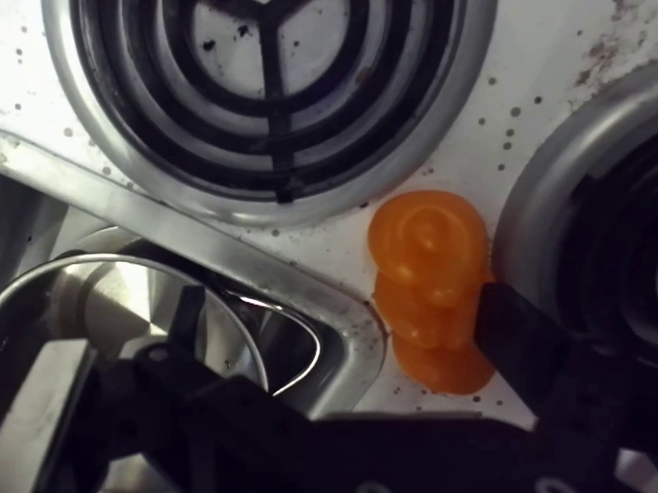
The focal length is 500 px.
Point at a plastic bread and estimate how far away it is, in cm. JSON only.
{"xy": [426, 288], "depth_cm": 15.7}
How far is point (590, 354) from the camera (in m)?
0.12
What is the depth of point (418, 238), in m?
0.15
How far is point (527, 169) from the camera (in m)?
0.16
